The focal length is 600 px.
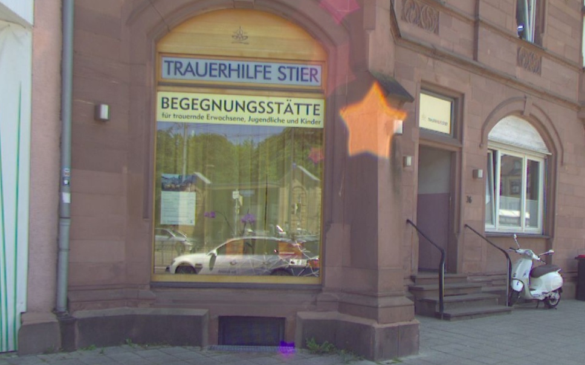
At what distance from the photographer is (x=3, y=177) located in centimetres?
618

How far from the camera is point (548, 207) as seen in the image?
13962 millimetres

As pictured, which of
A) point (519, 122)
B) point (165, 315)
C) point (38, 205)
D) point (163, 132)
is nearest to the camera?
point (38, 205)

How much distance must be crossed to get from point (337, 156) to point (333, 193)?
1.45 feet

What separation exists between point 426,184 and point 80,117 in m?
7.36

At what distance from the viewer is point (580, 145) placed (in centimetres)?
1469

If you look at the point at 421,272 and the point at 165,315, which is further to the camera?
the point at 421,272

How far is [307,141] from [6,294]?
13.2ft

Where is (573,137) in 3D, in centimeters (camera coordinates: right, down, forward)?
(667, -101, 1441)

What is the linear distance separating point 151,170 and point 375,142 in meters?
2.66

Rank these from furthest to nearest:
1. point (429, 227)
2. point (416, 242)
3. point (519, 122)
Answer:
point (519, 122)
point (429, 227)
point (416, 242)

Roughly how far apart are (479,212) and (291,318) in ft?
19.9

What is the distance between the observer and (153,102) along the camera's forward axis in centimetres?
729

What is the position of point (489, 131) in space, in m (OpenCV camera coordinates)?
(4.00, -0.98, 12.32)

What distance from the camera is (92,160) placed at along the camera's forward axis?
6.78m

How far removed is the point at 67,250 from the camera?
6489 millimetres

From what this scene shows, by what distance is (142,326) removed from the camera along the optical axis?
6730mm

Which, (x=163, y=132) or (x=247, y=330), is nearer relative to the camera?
(x=247, y=330)

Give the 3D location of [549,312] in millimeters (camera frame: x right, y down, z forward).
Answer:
(4805, 2333, 11006)

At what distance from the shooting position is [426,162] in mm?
12086

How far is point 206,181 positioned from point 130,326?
2.09 m

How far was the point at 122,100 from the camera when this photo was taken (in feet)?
23.3

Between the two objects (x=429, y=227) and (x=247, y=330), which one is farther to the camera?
(x=429, y=227)
